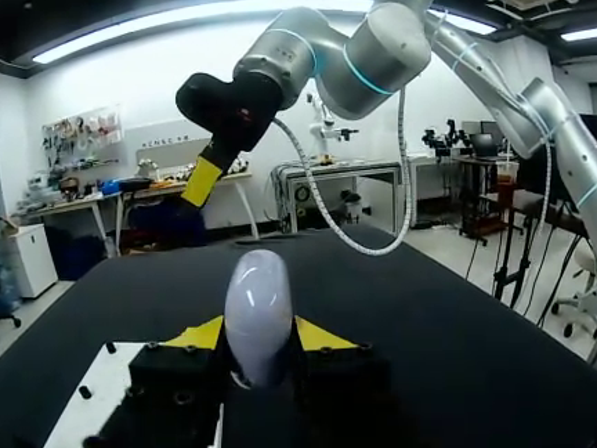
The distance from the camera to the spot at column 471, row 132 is 11 feet.
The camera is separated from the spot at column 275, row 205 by 10 feet.
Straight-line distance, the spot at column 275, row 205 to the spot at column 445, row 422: 10 feet.
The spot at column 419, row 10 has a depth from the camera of 1 foot.
